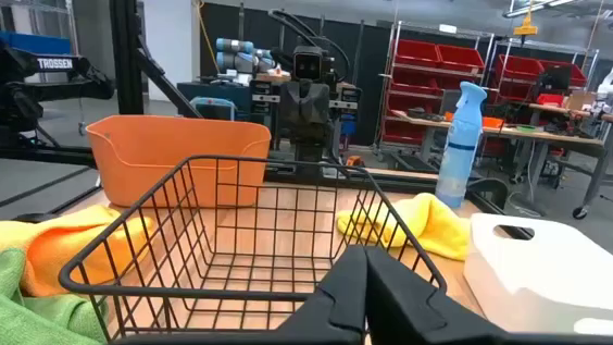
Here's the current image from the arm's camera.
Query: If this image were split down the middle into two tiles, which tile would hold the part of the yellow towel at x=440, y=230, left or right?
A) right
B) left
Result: A)
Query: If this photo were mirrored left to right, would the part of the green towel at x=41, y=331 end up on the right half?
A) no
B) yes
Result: B)
